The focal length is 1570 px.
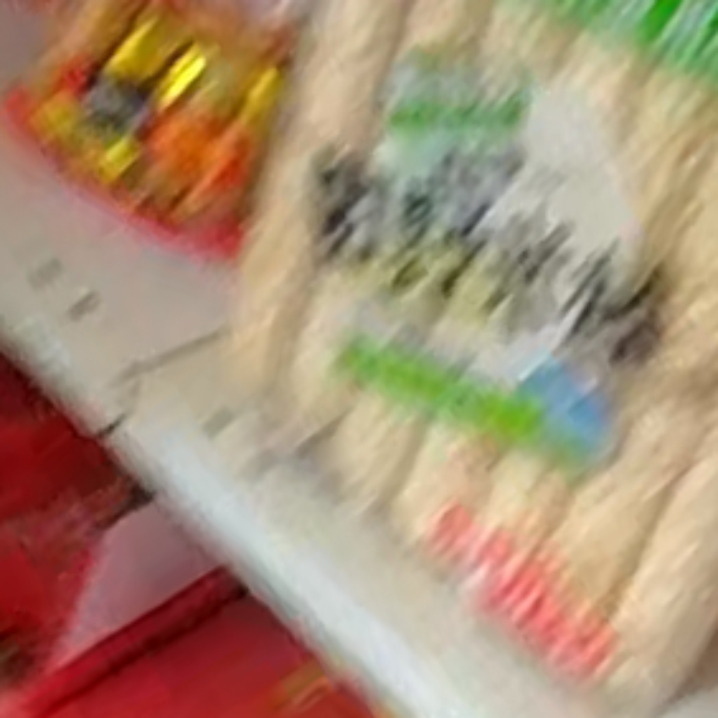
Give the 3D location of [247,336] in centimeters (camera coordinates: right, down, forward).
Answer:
(-4.4, -0.9, 62.2)

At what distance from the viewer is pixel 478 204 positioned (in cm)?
53.0

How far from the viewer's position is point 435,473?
0.572 meters

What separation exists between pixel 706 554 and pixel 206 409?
22.4 cm

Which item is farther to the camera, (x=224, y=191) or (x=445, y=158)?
(x=224, y=191)

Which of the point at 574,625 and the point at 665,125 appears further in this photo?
the point at 574,625

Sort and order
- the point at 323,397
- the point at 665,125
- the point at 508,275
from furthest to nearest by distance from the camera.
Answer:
the point at 323,397
the point at 508,275
the point at 665,125

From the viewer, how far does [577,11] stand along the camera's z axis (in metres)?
0.489

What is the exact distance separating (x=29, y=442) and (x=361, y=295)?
565mm

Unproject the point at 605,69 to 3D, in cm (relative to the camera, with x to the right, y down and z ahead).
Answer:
(7.6, -9.0, 49.0)

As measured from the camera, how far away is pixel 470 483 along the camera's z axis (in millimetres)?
560

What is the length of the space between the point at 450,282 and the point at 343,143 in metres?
0.066

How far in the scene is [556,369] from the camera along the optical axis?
52.3cm

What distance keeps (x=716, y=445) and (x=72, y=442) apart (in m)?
0.637

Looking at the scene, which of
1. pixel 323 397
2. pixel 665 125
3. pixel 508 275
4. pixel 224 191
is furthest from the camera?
pixel 224 191

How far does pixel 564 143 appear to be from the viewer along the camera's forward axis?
50.6cm

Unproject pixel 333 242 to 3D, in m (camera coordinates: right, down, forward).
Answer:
(-0.009, -0.042, 0.571)

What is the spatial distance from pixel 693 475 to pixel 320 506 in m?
0.163

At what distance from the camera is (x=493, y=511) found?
55.3 cm

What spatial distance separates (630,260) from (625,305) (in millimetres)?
15

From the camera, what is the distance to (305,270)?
0.589 metres

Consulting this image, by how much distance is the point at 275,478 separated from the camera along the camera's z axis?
2.060ft

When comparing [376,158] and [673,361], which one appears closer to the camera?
[673,361]
